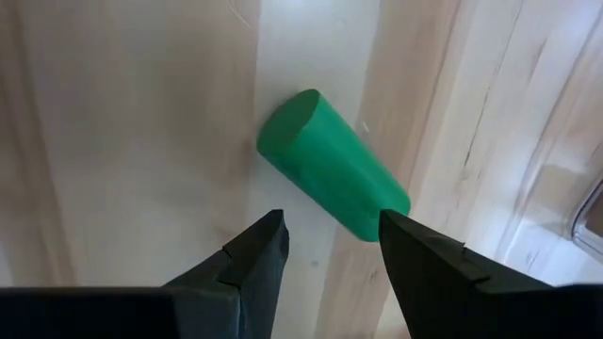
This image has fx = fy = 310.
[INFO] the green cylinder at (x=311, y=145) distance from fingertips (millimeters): 31
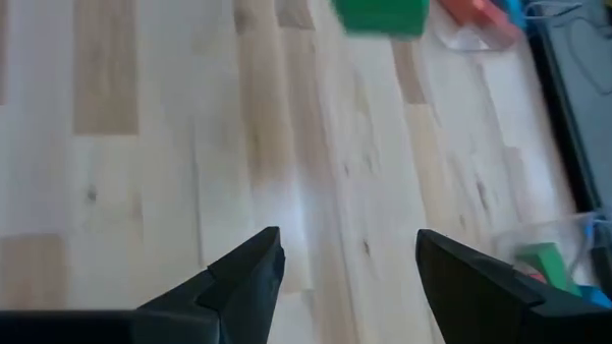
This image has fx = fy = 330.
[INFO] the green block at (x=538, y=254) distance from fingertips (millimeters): 319
